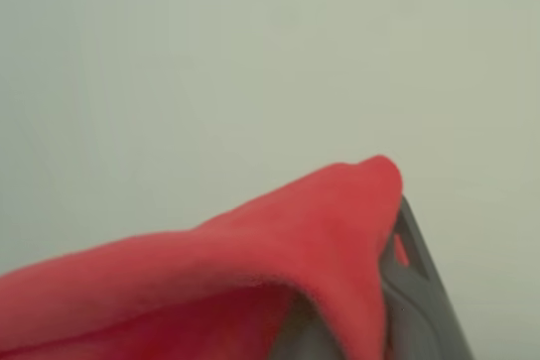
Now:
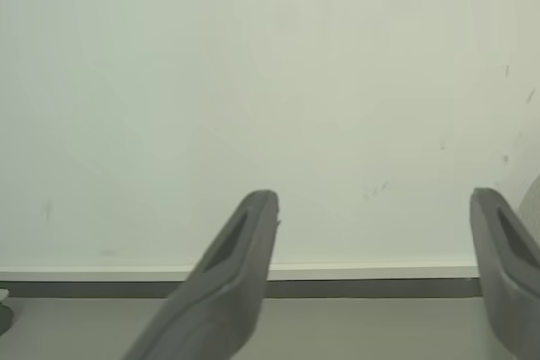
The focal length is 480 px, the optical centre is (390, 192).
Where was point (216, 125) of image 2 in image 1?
[24, 237]
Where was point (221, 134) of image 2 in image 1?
[27, 247]
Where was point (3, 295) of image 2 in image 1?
out of view
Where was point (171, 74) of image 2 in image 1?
out of view
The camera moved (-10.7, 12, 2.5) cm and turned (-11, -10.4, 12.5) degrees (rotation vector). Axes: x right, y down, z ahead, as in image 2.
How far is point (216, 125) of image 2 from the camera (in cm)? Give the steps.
Match in image 1: (24, 237)
Lens distortion: too large to triangulate
Estimated depth: about 68.7 cm
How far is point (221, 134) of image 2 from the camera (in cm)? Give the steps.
Match in image 1: (27, 247)
Lens distortion: too large to triangulate
Estimated depth: about 69.3 cm
